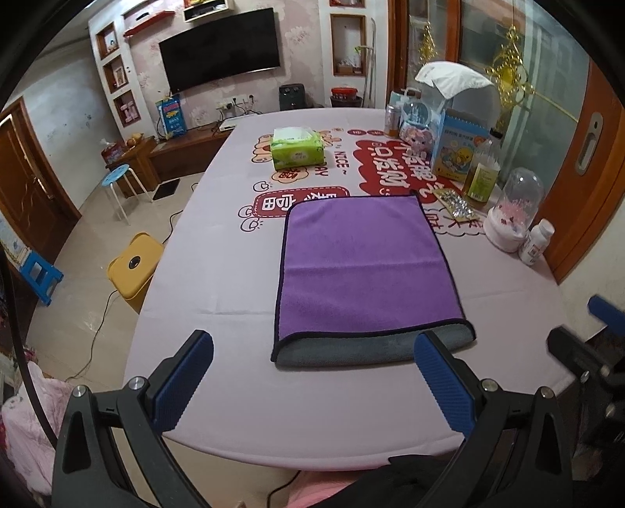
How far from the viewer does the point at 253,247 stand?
0.444m

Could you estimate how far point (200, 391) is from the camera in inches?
11.32

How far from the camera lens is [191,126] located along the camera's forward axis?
6.612ft

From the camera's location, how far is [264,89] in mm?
1789

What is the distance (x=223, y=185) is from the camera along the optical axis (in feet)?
1.910

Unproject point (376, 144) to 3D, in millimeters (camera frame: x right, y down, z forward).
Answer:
(205, -376, 671)

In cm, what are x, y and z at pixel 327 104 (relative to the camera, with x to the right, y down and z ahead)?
(14.7, -149.8, 189.9)

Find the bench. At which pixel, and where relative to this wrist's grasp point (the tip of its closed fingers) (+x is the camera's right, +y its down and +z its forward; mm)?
(219,281), offset (-162, -4, 271)

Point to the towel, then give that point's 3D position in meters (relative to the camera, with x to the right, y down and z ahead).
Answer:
(363, 274), at (0.085, 0.015, 0.386)

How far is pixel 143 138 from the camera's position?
184.6 centimetres

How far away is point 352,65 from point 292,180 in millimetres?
1895

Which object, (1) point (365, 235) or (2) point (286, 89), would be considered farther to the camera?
(2) point (286, 89)

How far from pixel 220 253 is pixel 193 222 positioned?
0.138 meters

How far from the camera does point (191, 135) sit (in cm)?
189.8

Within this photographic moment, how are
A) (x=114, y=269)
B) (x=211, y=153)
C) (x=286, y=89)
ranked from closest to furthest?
(x=114, y=269) → (x=286, y=89) → (x=211, y=153)

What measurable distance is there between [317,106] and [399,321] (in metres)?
2.254

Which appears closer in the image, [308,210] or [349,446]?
[349,446]

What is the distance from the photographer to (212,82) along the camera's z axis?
5.472ft

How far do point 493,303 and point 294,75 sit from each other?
2297mm
